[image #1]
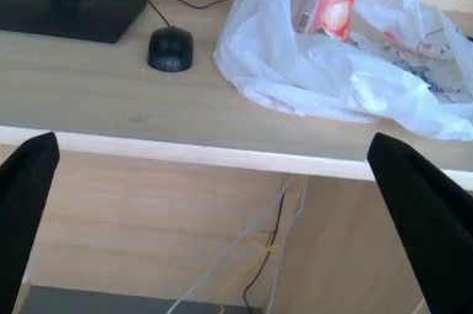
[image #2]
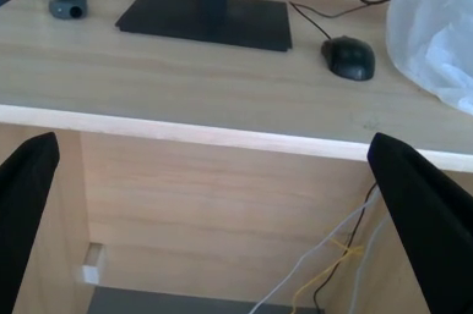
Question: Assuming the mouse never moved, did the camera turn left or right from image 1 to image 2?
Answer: left

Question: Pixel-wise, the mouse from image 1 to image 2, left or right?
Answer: right

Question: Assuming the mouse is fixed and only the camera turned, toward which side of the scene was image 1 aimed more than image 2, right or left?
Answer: right

